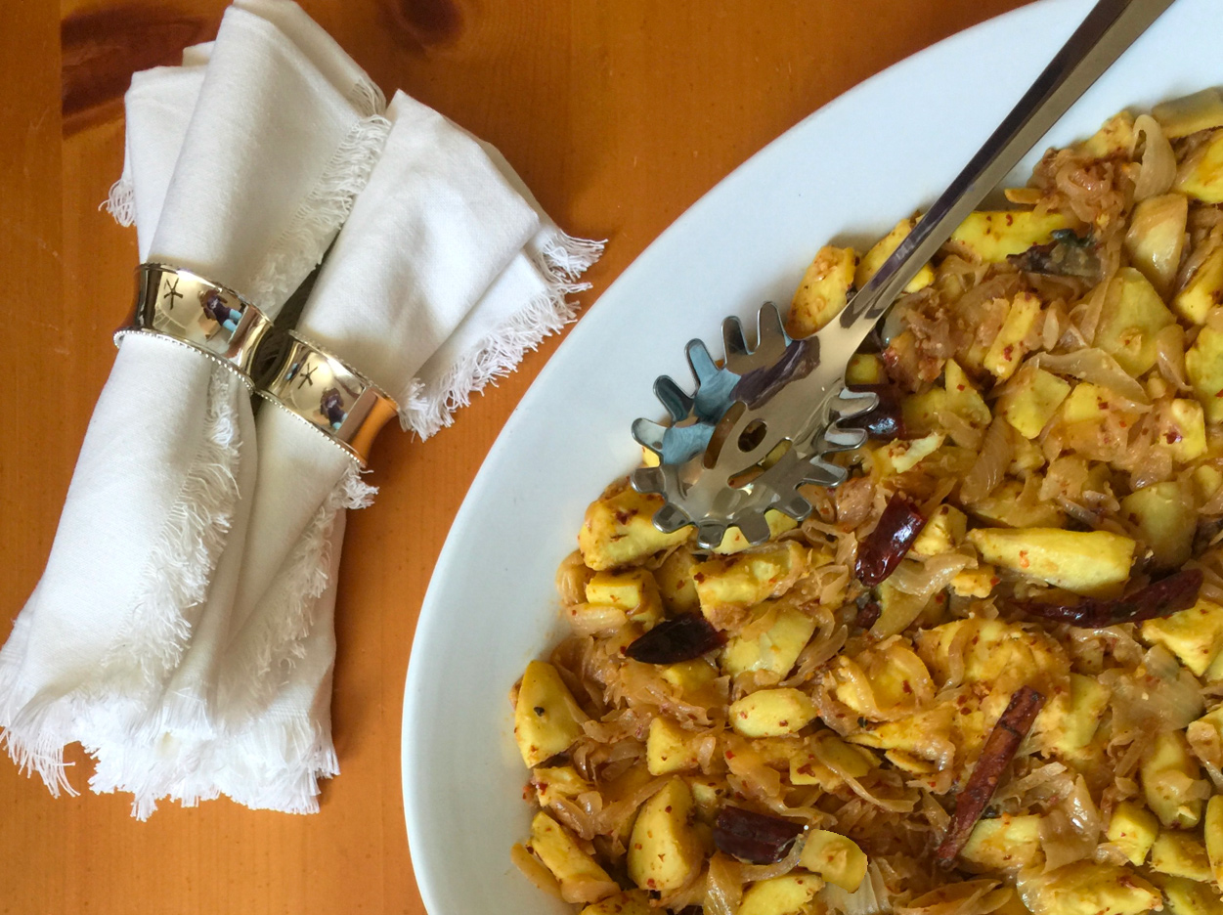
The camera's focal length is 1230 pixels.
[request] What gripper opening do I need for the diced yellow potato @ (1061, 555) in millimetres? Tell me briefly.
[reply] 16 mm wide.
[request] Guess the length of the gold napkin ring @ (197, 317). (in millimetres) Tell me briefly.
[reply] I make the gold napkin ring @ (197, 317) about 44 mm.
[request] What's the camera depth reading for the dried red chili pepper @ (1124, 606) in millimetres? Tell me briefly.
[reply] I'd say 351 mm.
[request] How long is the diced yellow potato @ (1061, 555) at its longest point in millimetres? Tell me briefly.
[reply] Roughly 47 mm.
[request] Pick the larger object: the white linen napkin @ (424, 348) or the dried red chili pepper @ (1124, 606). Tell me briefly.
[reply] The white linen napkin is physically larger.
